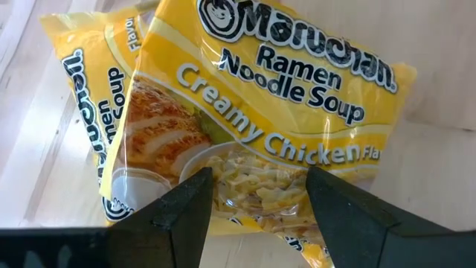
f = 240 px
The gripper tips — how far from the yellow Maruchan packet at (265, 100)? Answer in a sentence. Measured from the fingertips, the yellow Maruchan packet at (265, 100) is 40mm away.
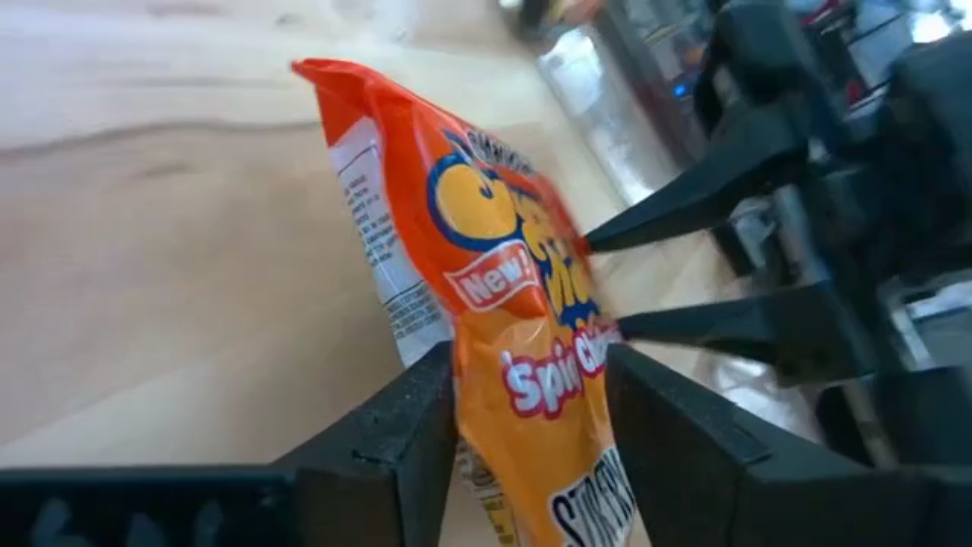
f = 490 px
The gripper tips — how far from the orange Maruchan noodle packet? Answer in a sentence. Measured from the fingertips, the orange Maruchan noodle packet is 35mm away.
